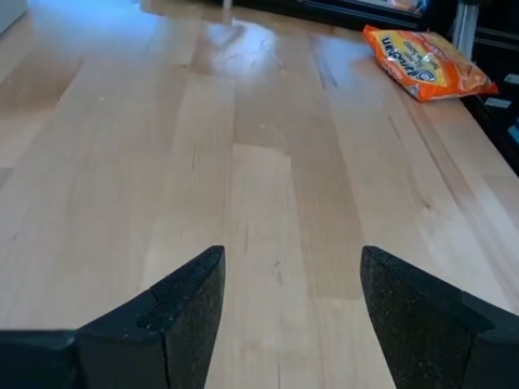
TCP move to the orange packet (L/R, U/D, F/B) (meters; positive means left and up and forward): [-0.20, 0.05, 0.34]
